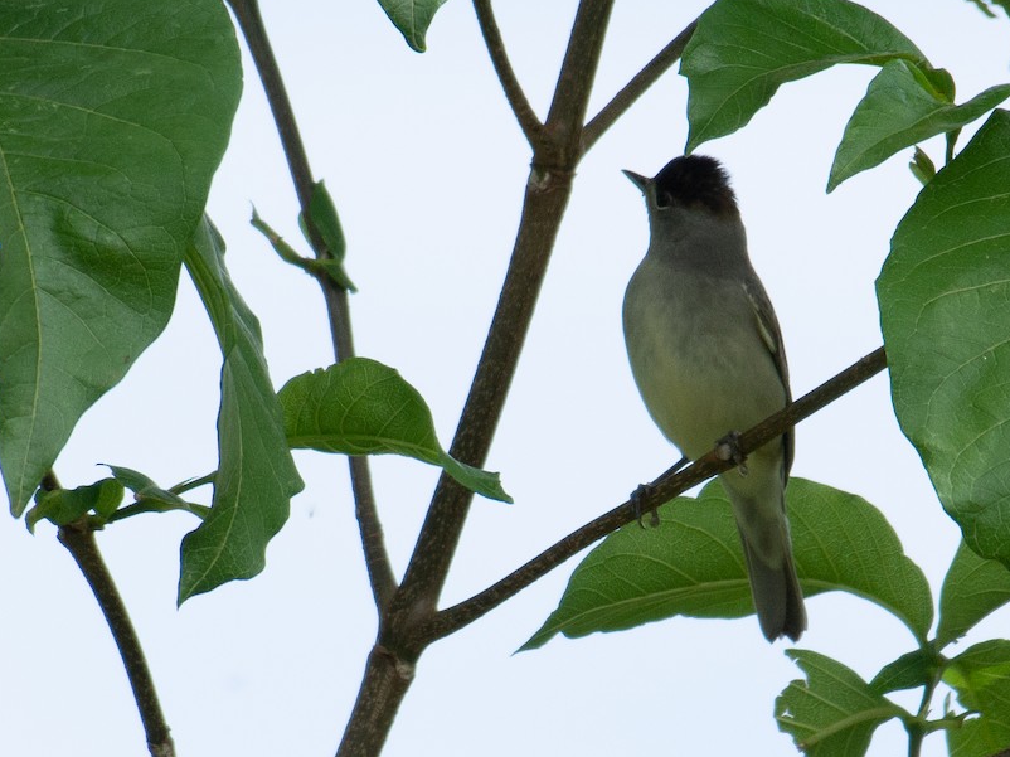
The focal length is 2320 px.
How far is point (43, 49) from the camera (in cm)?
57.7
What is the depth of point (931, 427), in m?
0.579
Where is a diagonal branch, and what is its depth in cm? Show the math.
Pixel: (654, 501)
Opposite edges: (418, 641), (880, 360)
Size in the image = √((880 − 418)² + (641 − 360)²) = 541 px
Real size ≈ 15.1 cm
Distance from the camera = focal length × real size ÷ size in the image = 2320 × 15.1 ÷ 541 = 64.8 cm
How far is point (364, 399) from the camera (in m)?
0.642
